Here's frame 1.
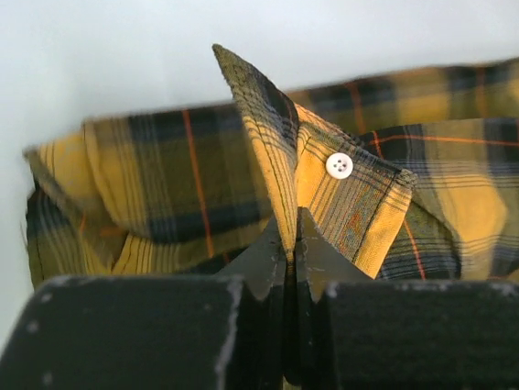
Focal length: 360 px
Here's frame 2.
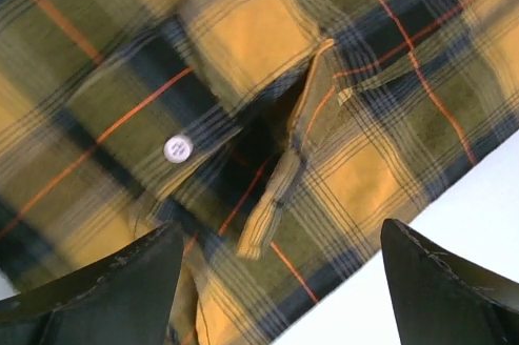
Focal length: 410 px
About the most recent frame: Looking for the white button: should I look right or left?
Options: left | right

left

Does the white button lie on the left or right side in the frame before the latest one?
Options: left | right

right

